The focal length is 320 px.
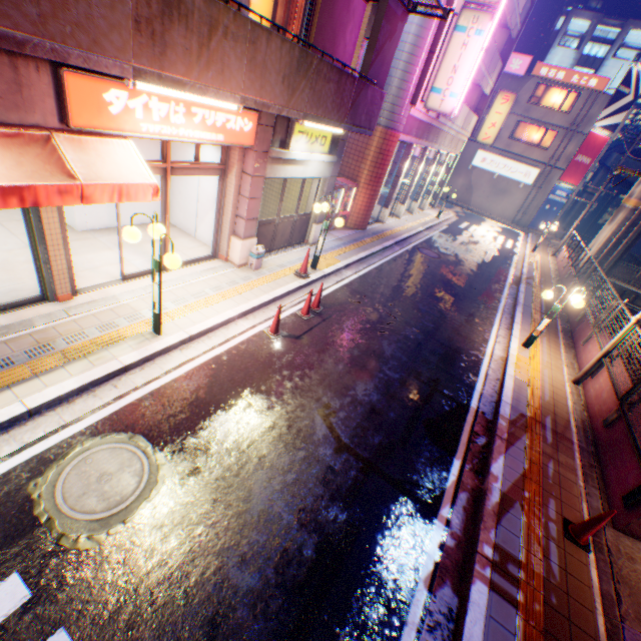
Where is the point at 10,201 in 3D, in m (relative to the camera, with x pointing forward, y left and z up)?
(4.17, 4.03, 1.54)

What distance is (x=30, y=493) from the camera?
3.98m

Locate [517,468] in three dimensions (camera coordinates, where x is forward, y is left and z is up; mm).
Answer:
(6223, -3821, -2868)

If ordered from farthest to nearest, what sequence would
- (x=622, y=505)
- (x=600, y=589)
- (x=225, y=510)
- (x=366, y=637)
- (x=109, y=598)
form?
(x=622, y=505)
(x=600, y=589)
(x=225, y=510)
(x=366, y=637)
(x=109, y=598)

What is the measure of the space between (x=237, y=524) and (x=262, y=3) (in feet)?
34.2

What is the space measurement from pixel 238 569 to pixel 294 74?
851 cm

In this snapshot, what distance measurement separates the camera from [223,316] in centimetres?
754

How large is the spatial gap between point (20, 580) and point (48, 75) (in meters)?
6.21

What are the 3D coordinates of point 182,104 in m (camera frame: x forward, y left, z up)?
(6.02, 2.59, 4.05)

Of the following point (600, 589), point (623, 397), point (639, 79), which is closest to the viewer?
point (600, 589)

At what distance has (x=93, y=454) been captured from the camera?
4.54 metres

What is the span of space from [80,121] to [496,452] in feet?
30.4

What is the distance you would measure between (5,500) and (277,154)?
847 cm

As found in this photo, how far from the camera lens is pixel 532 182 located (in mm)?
31312

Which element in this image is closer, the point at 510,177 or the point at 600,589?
the point at 600,589

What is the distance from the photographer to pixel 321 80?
7258 millimetres

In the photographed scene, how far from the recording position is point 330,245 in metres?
13.4

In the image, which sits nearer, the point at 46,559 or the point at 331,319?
the point at 46,559

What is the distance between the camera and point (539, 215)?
32750 millimetres

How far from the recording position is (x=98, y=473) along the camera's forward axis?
14.3 ft

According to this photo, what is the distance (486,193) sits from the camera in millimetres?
33812

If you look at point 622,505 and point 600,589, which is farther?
point 622,505

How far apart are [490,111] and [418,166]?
965 centimetres
